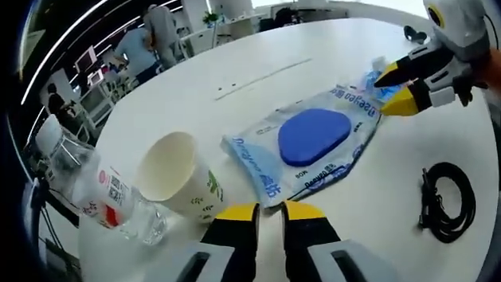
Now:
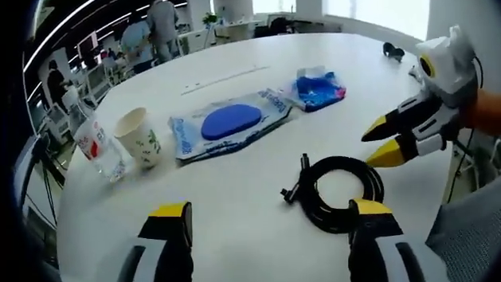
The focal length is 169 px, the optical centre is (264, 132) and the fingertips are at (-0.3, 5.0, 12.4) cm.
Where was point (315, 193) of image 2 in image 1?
[441, 210]
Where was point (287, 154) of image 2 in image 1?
[402, 167]
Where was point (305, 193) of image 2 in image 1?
[433, 212]
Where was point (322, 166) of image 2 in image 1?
[433, 176]
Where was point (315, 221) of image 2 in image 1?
[444, 237]
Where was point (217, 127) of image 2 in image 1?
[305, 147]
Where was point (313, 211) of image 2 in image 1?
[440, 227]
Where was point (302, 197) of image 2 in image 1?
[430, 217]
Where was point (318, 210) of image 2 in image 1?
[441, 225]
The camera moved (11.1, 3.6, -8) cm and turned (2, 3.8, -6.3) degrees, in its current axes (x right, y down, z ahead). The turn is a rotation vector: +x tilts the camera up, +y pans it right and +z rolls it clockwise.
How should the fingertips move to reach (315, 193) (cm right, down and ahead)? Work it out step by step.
Same point in image 1: (441, 210)
Lens distortion: too large to triangulate
Depth ≈ 17.8 cm
Right of the camera ≈ 5.8 cm
Down from the camera ≈ 7.0 cm
From the fingertips = (right, down, depth) − fingertips = (5.8, 7.0, 17.8) − (-0.3, 5.0, 12.4) = (6.1, 2.0, 5.4) cm
Is that point where the fingertips would close? no
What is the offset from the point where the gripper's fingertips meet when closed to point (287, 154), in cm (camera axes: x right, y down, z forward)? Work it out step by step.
Same point in image 1: (402, 167)
Lens distortion: too large to triangulate
Depth ≈ 23.9 cm
Right of the camera ≈ 3.4 cm
Down from the camera ≈ 3.2 cm
From the fingertips = (right, down, depth) − fingertips = (3.4, 3.2, 23.9) − (-0.3, 5.0, 12.4) = (3.7, -1.8, 11.5) cm
Is that point where the fingertips would close? no
